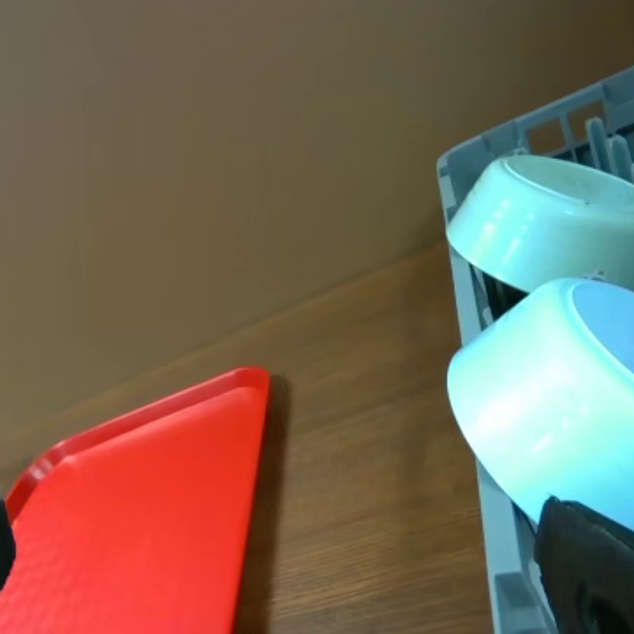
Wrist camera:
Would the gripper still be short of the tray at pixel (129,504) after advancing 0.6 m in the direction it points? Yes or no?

No.

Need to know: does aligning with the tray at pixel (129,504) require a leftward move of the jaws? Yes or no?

Yes.

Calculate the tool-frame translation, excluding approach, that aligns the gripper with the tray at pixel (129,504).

Left: 0.122 m / down: 0.268 m.

